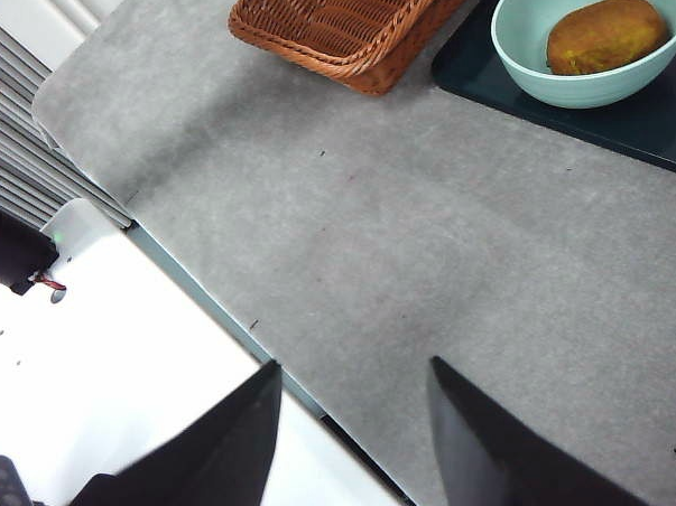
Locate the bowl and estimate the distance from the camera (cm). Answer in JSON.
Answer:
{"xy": [522, 72], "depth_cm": 31.7}

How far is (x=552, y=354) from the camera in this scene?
0.289 meters

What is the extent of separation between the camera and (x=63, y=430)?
41.5 centimetres

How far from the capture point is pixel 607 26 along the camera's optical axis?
31.6 centimetres

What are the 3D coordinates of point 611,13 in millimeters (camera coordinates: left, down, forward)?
(-175, -153, 320)

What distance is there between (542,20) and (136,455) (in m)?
0.436

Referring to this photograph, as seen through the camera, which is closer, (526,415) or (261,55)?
(526,415)

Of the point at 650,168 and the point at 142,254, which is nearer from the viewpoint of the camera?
the point at 650,168

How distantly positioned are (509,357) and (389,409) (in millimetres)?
80

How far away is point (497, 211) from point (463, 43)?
6.58 inches

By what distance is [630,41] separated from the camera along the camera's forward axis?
30.8 cm

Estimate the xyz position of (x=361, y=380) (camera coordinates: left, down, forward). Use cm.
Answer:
(-1.5, 8.3, 32.9)

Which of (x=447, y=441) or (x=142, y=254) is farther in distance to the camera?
(x=142, y=254)

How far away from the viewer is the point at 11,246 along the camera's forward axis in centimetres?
47.9

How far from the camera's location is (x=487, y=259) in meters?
0.330

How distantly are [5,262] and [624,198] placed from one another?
1.696 feet

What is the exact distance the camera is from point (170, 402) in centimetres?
38.4

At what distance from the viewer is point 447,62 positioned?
0.420 m
